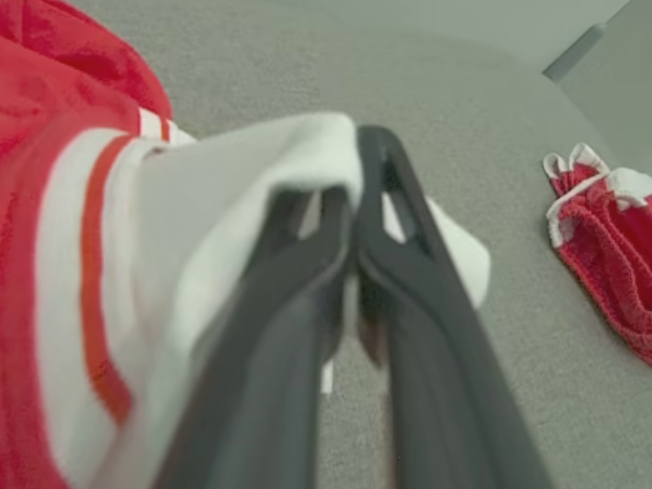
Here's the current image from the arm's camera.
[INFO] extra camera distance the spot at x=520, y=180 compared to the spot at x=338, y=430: 19.8 centimetres
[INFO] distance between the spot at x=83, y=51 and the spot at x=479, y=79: 34.8 centimetres
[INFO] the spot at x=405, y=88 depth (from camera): 45.6 centimetres
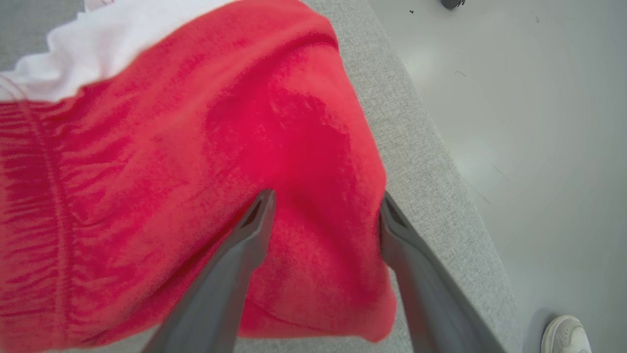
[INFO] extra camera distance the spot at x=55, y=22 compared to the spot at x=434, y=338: 6.1 centimetres
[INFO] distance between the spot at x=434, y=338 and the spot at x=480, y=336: 1.0 centimetres
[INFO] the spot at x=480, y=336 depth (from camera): 5.1 centimetres
